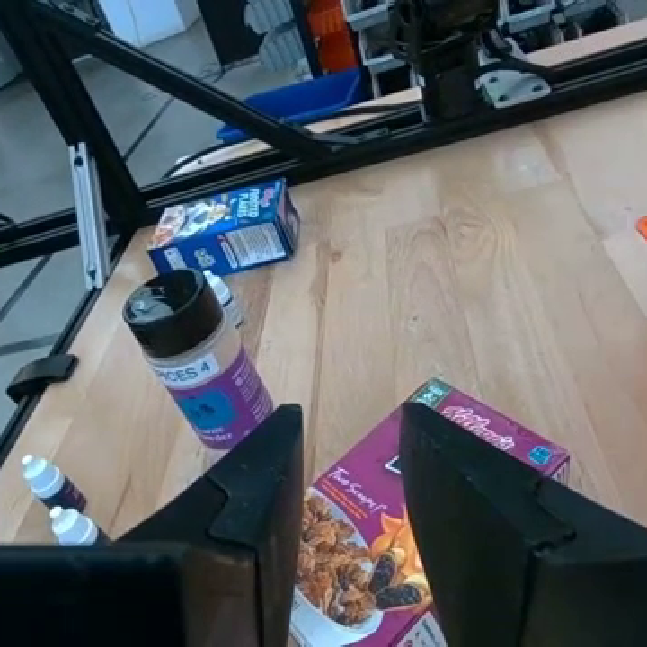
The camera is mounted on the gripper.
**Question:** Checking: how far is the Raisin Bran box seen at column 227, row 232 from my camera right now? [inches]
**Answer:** approx. 18.9 inches

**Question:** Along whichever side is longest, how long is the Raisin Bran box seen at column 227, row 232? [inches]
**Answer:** approx. 5.2 inches

